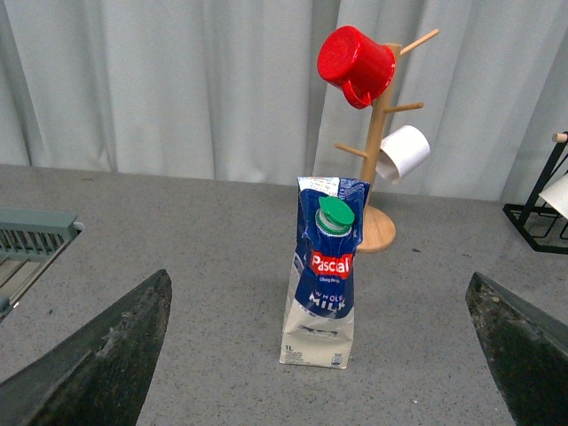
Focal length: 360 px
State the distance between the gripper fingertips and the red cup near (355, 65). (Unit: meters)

0.364m.

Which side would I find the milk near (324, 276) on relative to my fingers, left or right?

Right.

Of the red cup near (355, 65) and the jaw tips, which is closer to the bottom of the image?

The jaw tips.

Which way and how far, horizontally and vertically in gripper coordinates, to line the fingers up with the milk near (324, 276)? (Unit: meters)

Right by 0.025m, down by 0.116m.

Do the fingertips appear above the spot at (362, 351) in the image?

Yes.

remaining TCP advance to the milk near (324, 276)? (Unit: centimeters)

14.9cm.

